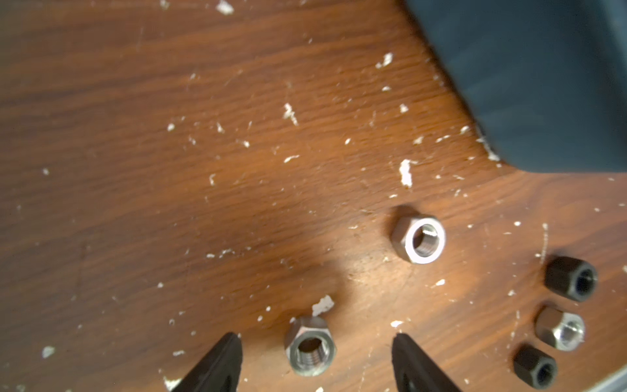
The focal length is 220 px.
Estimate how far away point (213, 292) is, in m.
0.107
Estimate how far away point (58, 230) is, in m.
0.092
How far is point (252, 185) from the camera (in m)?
0.107
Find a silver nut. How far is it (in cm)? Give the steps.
Location: (419, 236)
Edges: (391, 239), (445, 239)
Span in pixels = 445 - 391 = 54 px
Real span ≈ 2.8 cm
Depth = focal length · real span / span in pixels = 220 · 2.8 / 54 = 11.4 cm
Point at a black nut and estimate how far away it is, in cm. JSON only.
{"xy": [571, 278], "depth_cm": 14.1}
